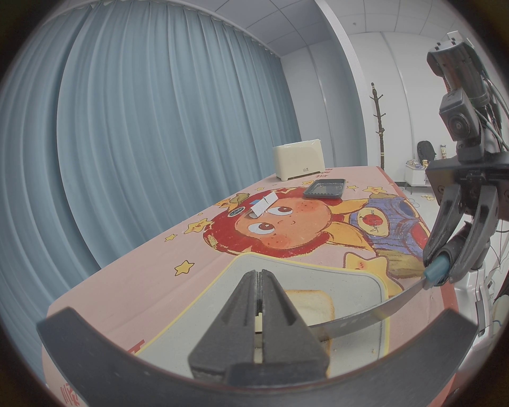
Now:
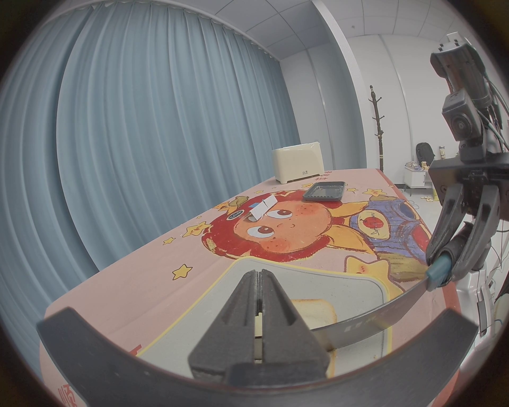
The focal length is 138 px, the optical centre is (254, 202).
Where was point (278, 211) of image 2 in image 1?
[279, 208]
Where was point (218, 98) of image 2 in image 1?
[219, 95]
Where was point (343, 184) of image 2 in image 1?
[343, 181]
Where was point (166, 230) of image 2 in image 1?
[167, 227]
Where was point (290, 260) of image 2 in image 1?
[290, 256]
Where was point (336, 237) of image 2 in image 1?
[335, 234]
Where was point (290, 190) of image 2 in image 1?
[291, 188]
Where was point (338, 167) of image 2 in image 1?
[339, 164]
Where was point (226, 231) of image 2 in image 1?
[227, 228]
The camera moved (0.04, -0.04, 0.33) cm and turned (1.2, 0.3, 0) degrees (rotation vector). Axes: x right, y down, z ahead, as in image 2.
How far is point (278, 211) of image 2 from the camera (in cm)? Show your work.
Same point in image 1: (279, 208)
Lens distortion: small
Corrected for the turn = (279, 208) rotated by (-1.2, -0.3, 0) degrees = (278, 211)
Parallax in x = 278 − 278 = 0 px, too small to triangulate
Depth ≈ 34.4 cm
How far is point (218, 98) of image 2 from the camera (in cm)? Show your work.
Same point in image 1: (219, 95)
Lens distortion: too large to triangulate
Depth ≈ 105.7 cm
